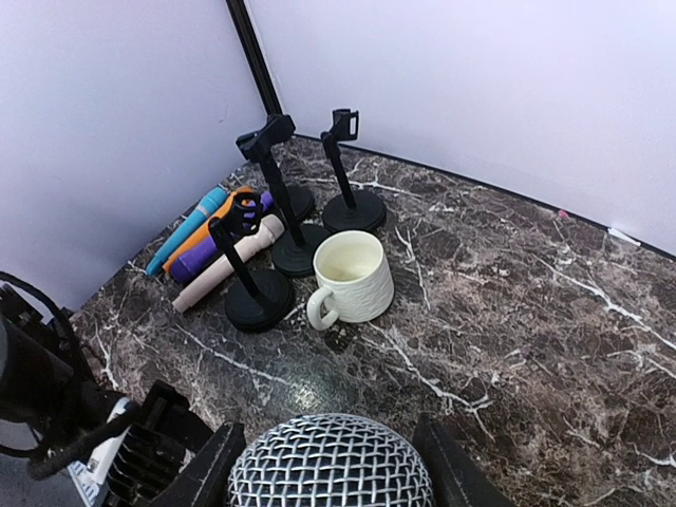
1. Find the distance between the spot at <346, 246> and the camera. [centimetres] Just the number.
48.9
2. The spot at <123, 295> — depth? [centimetres] Just the number.
64.2
3. Which is closer to where the photo was taken from, the spot at <166, 14> or the spot at <50, 39>?
spot at <50, 39>
4. Say whether the spot at <389, 456> sits closer to the lens than the spot at <38, 393> does.
Yes
